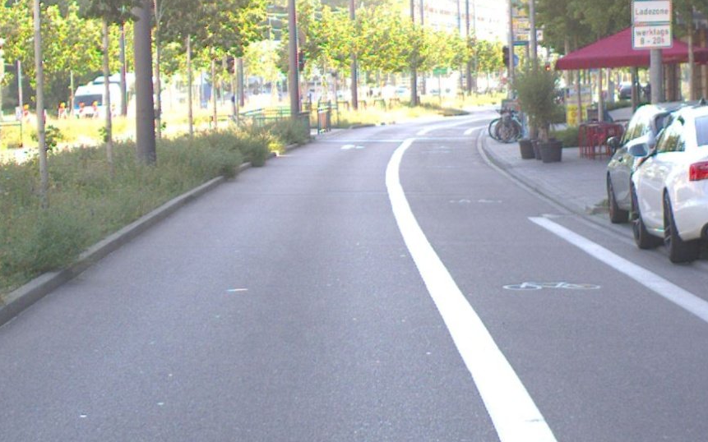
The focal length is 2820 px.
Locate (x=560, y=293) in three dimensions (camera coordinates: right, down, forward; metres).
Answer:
(1.49, 0.52, 20.32)

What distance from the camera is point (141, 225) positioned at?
2868 cm

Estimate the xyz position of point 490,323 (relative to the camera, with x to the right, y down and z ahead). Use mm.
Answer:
(865, 644, 17906)

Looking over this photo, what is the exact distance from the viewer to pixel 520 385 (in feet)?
46.9

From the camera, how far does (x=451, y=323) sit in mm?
17942

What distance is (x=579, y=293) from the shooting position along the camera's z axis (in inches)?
797

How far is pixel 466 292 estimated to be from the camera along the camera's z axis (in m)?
20.4

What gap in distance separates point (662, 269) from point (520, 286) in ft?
8.29

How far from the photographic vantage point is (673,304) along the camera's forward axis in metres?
19.3

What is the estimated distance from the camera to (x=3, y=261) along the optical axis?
2183 centimetres

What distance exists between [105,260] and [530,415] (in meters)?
11.2

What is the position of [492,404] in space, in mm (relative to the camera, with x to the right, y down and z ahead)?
(657, 868, 13425)

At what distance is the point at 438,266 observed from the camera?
77.1ft

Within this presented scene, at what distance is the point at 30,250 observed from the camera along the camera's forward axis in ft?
75.0
